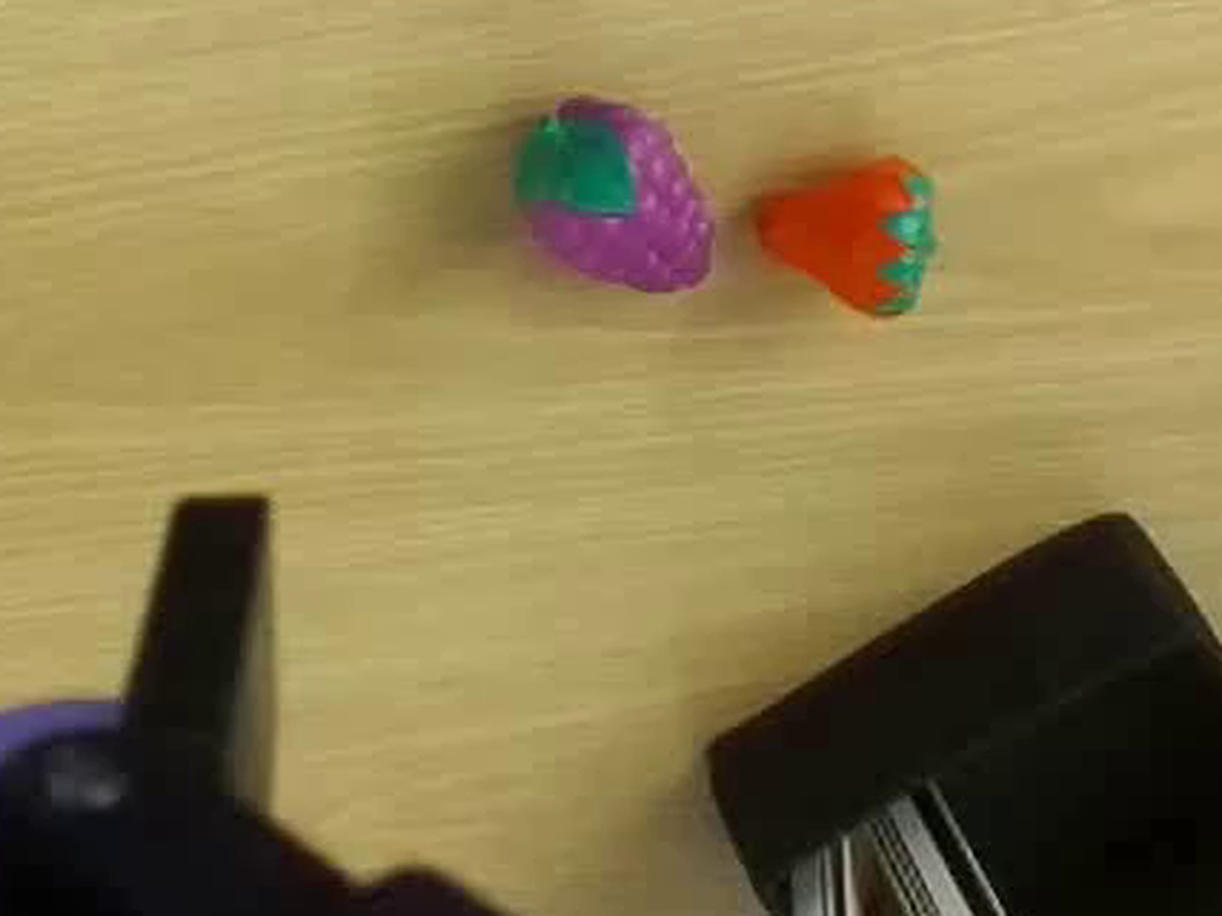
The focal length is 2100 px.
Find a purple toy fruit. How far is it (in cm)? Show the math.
Pixel: (611, 196)
Edges: (518, 161), (711, 225)
Span in pixels = sqrt((711 - 518)^2 + (225 - 161)^2) = 203 px
Actual span ≈ 5.9 cm
Depth = focal length * actual span / span in pixels = 2100 * 5.9 / 203 = 61.0 cm
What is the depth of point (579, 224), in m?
0.57
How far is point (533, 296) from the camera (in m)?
0.63
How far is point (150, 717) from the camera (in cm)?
12.5
